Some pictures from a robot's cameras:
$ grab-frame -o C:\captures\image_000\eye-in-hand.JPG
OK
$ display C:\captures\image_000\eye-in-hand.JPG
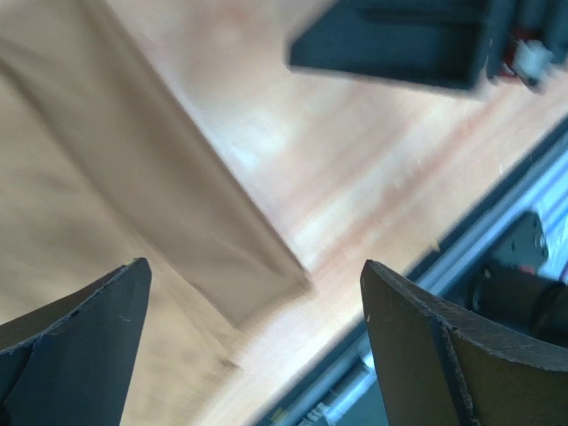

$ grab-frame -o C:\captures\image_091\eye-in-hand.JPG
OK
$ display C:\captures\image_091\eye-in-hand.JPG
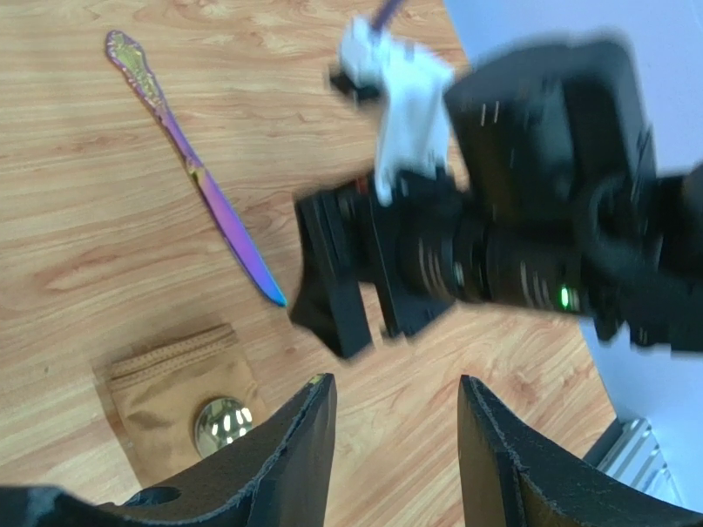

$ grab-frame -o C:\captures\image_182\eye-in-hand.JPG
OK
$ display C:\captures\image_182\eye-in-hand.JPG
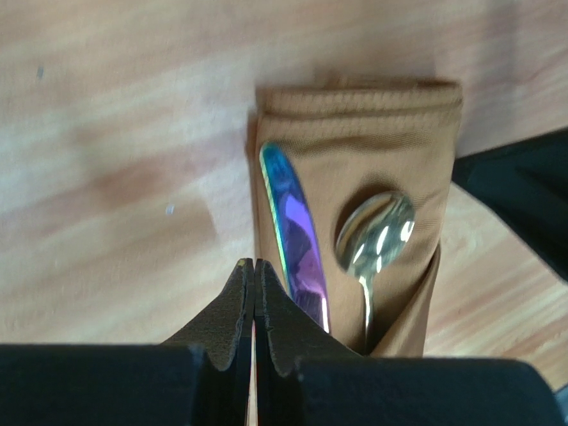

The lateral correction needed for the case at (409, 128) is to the right.
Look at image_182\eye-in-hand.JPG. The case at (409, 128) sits 18 cm from the camera.
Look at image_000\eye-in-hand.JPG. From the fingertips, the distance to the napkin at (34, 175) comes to 15 cm.
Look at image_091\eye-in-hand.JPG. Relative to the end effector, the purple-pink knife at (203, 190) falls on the left.
